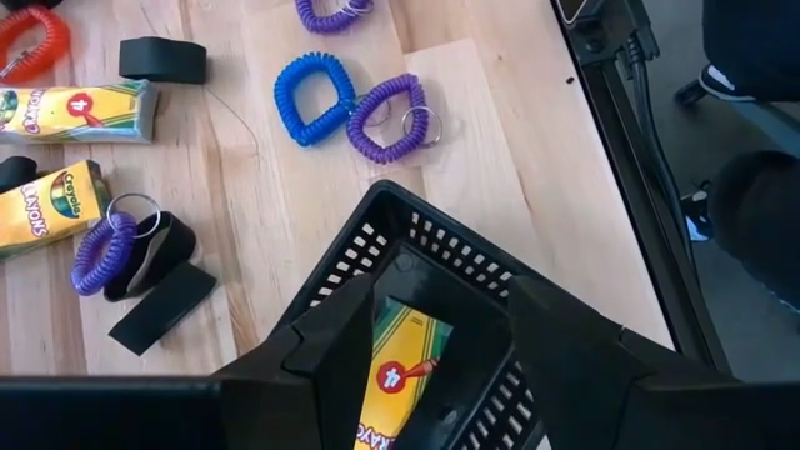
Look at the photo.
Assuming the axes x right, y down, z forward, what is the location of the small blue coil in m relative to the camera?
(-0.054, -0.099, 0.241)
